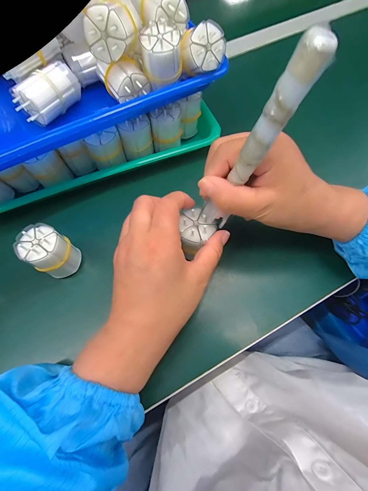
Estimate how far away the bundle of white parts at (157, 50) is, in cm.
23.7
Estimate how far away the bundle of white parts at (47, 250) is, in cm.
24.4
